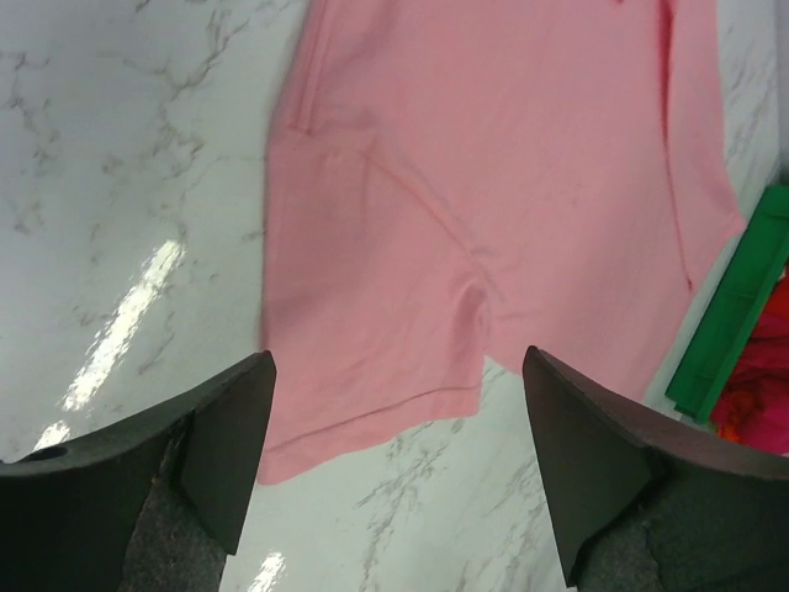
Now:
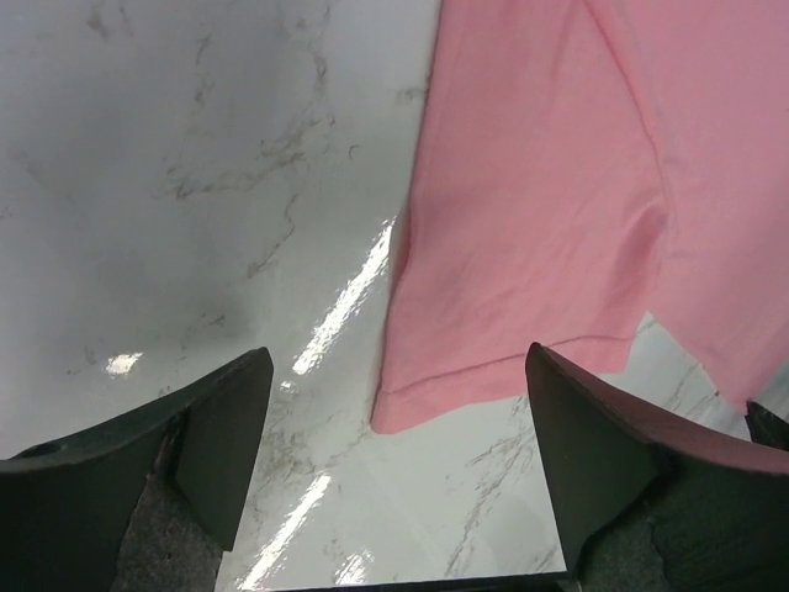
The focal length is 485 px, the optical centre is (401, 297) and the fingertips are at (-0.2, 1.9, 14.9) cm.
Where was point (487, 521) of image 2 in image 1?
[386, 558]
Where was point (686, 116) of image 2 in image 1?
[482, 219]
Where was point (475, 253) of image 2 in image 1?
[323, 337]
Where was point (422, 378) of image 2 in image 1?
[296, 436]
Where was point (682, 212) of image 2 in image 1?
[502, 285]
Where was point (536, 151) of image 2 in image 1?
[360, 259]
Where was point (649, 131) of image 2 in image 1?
[452, 233]
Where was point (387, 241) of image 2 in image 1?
[248, 336]
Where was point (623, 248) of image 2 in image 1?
[456, 318]
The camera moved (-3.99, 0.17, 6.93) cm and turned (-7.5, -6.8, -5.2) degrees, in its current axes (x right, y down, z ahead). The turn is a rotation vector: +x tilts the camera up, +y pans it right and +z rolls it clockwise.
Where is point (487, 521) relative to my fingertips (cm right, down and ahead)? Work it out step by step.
Match in image 1: (386, 558)
Lens distortion: small
Corrected for the turn = (386, 558) rotated by (7.5, 6.8, 5.2) degrees = (423, 482)
Parallax in x = 423 − 487 = -64 px
Pixels from centre = 423 − 401 = 22 px
Depth = (focal length × move right − pixels from centre × move ahead) / parallax = (485 × (-3.99) − 22 × 6.93) / (-64) = (-1935.15 − 152.46) / (-64) = -2087.61 / (-64) = 32.6 cm
Right of the camera = (x − centre x) × depth / focal length = (487 − 401) × 32.6 / 485 = 5.8 cm
Down from the camera = (y − centre y) × depth / focal length = (521 − 297) × 32.6 / 485 = 15.1 cm
Offset = (right, down, depth) − fingertips = (5.8, 15.1, 32.6) − (-0.2, 1.9, 14.9) = (6.0, 13.2, 17.7) cm
Between the fingers? no
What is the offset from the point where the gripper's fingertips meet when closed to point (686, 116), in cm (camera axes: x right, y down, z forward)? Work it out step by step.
Match in image 1: (482, 219)
Lens distortion: small
Corrected for the turn = (482, 219) rotated by (7.5, 6.8, 5.2) degrees = (556, 160)
Parallax in x = 556 − 686 = -130 px
Pixels from centre = 556 − 401 = 155 px
Depth = (focal length × move right − pixels from centre × move ahead) / parallax = (485 × (-3.99) − 155 × 6.93) / (-130) = (-1935.15 − 1074.15) / (-130) = -3009.3 / (-130) = 23.1 cm
Right of the camera ≈ 13.7 cm
Down from the camera ≈ -8.8 cm
Offset = (right, down, depth) − fingertips = (13.7, -8.8, 23.1) − (-0.2, 1.9, 14.9) = (13.9, -10.7, 8.2) cm
Between the fingers? no
